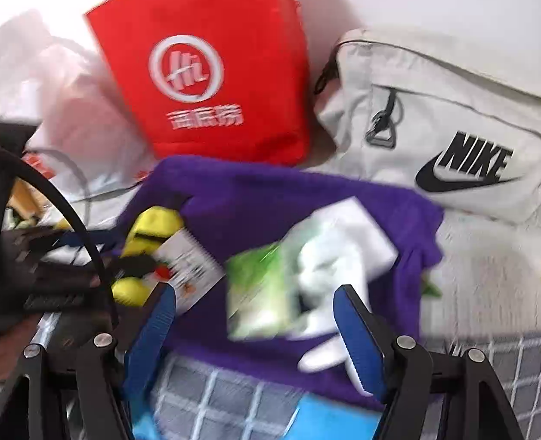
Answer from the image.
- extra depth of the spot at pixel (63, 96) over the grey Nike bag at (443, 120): 1.3 inches.
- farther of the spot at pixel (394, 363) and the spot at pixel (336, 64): The spot at pixel (336, 64).
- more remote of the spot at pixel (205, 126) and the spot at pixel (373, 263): The spot at pixel (205, 126).
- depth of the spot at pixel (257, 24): 7.6 inches.
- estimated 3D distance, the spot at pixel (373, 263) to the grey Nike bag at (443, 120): 6.3 inches.
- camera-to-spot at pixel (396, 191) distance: 10.1 inches.
